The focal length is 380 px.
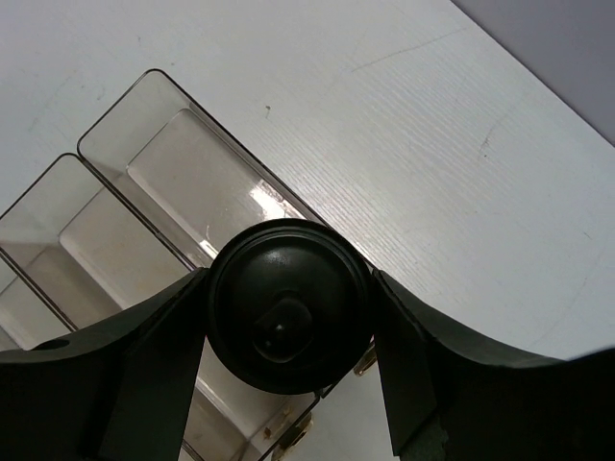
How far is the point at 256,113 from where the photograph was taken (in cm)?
30.3

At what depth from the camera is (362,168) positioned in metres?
0.297

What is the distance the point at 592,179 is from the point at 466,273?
124 mm

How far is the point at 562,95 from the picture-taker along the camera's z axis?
0.297 meters

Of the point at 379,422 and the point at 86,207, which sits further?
the point at 86,207

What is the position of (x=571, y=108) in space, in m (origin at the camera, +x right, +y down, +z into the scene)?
(0.211, -0.103, 0.298)

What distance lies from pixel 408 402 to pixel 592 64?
0.300 metres

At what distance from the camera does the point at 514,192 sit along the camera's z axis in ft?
0.954

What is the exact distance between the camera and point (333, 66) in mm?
304

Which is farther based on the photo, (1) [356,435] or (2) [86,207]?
(2) [86,207]

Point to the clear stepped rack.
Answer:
[144,181]

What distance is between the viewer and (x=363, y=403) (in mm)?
283

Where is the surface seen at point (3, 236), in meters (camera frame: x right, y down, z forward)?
(-0.206, 0.000, 0.251)

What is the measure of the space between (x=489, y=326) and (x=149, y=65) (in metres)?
0.343

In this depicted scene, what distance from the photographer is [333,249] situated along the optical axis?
12.9 cm

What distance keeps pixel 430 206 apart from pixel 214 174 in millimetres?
172

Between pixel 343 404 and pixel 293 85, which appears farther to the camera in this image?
pixel 293 85

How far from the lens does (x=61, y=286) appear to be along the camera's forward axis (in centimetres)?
29.8
